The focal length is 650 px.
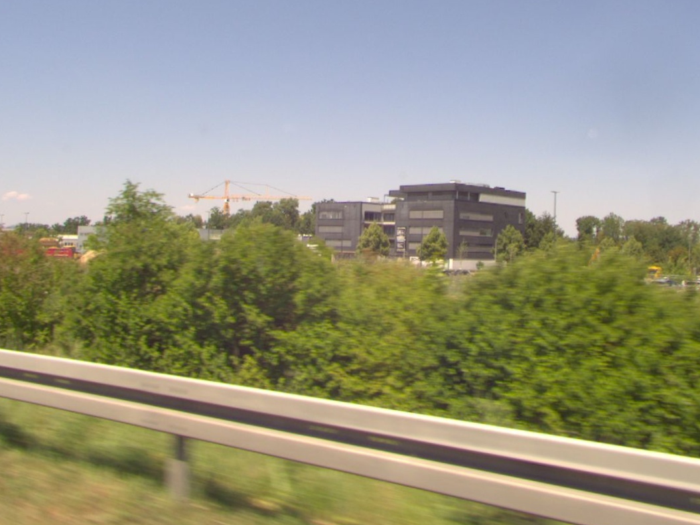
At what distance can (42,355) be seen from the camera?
74.8 feet

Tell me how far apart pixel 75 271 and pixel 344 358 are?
12.2 metres

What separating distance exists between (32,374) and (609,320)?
58.0 ft

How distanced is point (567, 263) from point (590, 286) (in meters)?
0.86

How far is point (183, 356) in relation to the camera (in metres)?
18.2

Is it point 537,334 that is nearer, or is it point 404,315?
point 537,334

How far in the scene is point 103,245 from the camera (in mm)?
21485

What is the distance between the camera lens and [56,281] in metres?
25.3

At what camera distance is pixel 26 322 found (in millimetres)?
23864

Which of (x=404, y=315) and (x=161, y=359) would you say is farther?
(x=161, y=359)

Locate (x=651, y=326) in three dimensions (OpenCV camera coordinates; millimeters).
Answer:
(5651, 1150, 12295)

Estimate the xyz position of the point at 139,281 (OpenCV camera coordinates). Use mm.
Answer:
(-6182, 533, 19151)

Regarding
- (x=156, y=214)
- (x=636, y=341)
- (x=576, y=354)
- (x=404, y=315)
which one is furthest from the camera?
(x=156, y=214)

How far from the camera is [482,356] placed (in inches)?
537

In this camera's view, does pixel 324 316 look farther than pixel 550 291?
Yes

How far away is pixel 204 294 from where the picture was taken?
17.1 metres

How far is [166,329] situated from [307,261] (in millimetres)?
5534

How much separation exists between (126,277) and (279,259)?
545 cm

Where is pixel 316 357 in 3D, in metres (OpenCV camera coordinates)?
(-0.84, 2.24, 16.18)

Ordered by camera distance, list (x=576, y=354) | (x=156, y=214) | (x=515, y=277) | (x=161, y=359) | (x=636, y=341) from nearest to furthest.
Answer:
(x=636, y=341) < (x=576, y=354) < (x=515, y=277) < (x=161, y=359) < (x=156, y=214)

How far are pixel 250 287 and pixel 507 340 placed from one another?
6.94m

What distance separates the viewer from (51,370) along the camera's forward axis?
21.5m

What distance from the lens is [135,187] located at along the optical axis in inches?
804
